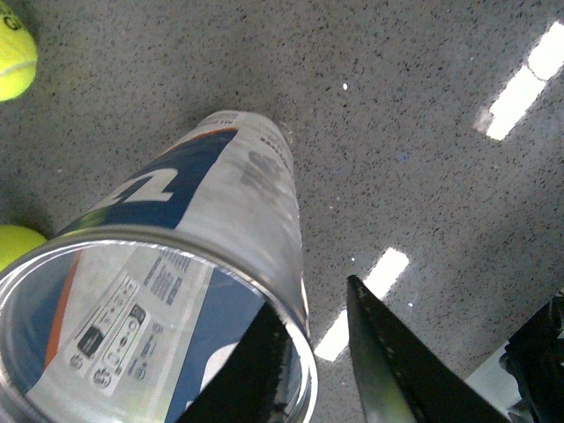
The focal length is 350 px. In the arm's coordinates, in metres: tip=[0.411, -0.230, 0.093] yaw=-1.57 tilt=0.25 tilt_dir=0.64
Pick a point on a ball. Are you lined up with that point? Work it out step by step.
Ball: at (18, 50)
Spot straight below the gripper: (312, 290)
Offset right in the picture: about -0.197 m
Offset up in the picture: about 0.076 m
Picture right, in the arm's axes = (cos(yaw), sin(yaw)) = (cos(-1.57), sin(-1.57)) = (0.001, -1.000)
Picture up, in the arm's axes = (-sin(yaw), cos(yaw)) = (1.000, 0.001)
Move = offset right * picture right + offset up * picture up = -0.197 * (0.001, -1.000) + 0.076 * (1.000, 0.001) = (0.076, 0.197) m
Goal = tip + move = (0.411, -0.230) + (0.076, 0.197) = (0.487, -0.033) m
Distance to move = sqrt(0.076^2 + 0.197^2) = 0.211 m
Lined up (within 0.02 m)? 0.211 >= 0.02, so no
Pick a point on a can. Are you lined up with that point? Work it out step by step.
Can: at (124, 313)
Spot straight below the gripper: (312, 290)
Offset right in the picture: about -0.076 m
Offset up in the picture: about -0.033 m
Picture right, in the arm's axes = (cos(yaw), sin(yaw)) = (cos(-1.57), sin(-1.57)) = (0.001, -1.000)
Picture up, in the arm's axes = (-sin(yaw), cos(yaw)) = (1.000, 0.001)
Move = offset right * picture right + offset up * picture up = -0.076 * (0.001, -1.000) + (-0.033) * (1.000, 0.001) = (-0.033, 0.076) m
Goal = tip + move = (0.411, -0.230) + (-0.033, 0.076) = (0.378, -0.154) m
Distance to move = sqrt((-0.033)^2 + 0.076^2) = 0.083 m
Lined up (within 0.02 m)? 0.083 >= 0.02, so no
